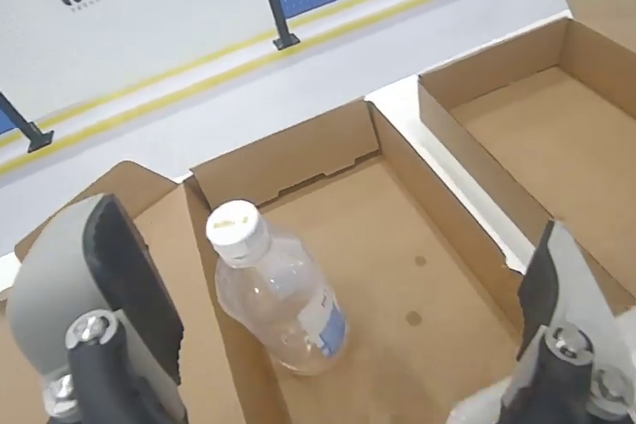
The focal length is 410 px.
**Question:** Quick one: depth of the bottle at 271,287?
a: 366 mm
b: 233 mm
c: 148 mm
d: 94 mm
**Answer:** b

**Question:** In the real world, how wide is the bottle at 271,287?
a: 39 mm
b: 58 mm
**Answer:** b

